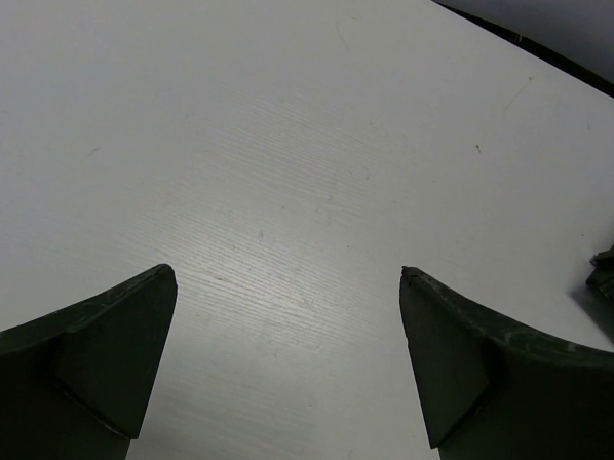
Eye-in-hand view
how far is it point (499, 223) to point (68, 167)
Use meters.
I get 0.407 meters.
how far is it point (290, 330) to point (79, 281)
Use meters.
I get 0.166 meters.
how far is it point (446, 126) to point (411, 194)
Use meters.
I get 0.097 meters.
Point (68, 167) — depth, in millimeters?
320 millimeters, roughly.
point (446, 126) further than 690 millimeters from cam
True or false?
False
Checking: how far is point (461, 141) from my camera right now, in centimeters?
About 43.6 centimeters from the camera.
